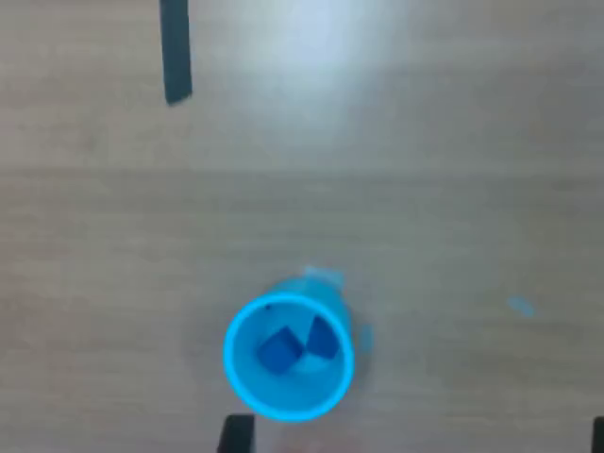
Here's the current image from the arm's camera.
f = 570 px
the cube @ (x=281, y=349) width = 3.6cm
